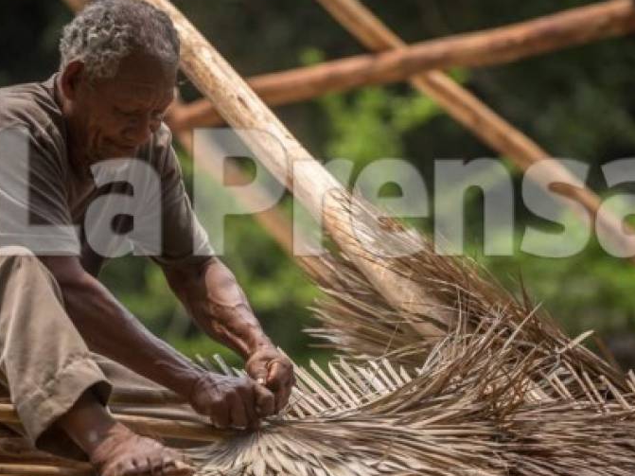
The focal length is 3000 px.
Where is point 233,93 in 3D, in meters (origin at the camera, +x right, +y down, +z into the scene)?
(-0.21, -0.36, 7.40)

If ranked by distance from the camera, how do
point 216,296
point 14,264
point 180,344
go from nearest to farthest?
point 14,264, point 216,296, point 180,344

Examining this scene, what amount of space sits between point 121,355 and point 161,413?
16cm

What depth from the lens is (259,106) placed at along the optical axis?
291 inches

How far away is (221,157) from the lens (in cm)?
1199

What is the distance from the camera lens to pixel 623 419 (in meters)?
5.74

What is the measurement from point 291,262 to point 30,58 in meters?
2.35

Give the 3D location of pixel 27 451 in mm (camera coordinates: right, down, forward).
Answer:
(-499, 368, 5159)

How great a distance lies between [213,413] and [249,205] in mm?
6147

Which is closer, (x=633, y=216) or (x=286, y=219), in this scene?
(x=286, y=219)

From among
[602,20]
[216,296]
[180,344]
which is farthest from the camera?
[180,344]

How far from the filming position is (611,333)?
16117 millimetres

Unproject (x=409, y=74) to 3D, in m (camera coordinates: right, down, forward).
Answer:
(0.33, -0.60, 10.92)

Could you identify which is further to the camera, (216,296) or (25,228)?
(216,296)

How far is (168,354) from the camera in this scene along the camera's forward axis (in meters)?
5.49

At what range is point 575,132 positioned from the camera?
17801 mm

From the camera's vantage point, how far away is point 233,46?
1737cm

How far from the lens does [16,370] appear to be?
193 inches

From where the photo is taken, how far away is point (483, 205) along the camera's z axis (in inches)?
727

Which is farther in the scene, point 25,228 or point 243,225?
point 243,225

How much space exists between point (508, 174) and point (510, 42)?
18.2ft

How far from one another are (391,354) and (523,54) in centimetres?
452

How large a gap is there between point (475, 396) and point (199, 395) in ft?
1.65
